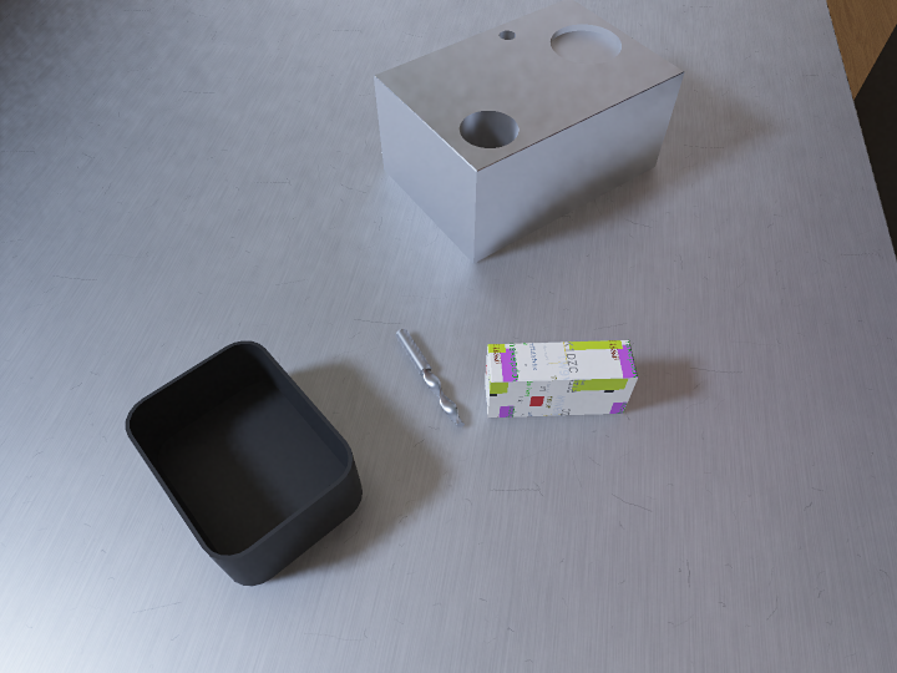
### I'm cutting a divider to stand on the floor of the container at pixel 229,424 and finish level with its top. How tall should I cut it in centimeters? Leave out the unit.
3.8

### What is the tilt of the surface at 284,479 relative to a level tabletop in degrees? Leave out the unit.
0

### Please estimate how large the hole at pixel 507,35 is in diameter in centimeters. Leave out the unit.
1.1

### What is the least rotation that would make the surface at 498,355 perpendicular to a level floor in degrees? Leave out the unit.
90

